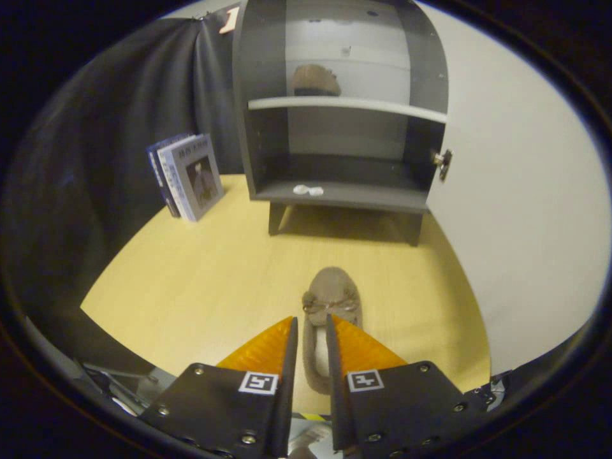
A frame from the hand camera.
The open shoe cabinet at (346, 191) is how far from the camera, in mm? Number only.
404

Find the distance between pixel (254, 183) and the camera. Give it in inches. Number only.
15.6

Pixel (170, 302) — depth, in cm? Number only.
33.0

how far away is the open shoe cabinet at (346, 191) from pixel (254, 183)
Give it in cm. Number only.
18.4

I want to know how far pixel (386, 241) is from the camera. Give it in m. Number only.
0.457

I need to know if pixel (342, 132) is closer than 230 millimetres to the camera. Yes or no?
No

